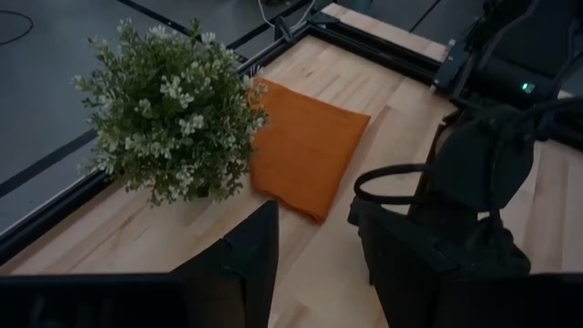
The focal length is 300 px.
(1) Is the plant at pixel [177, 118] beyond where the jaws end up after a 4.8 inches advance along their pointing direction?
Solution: yes
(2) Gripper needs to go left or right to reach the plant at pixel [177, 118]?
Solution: left
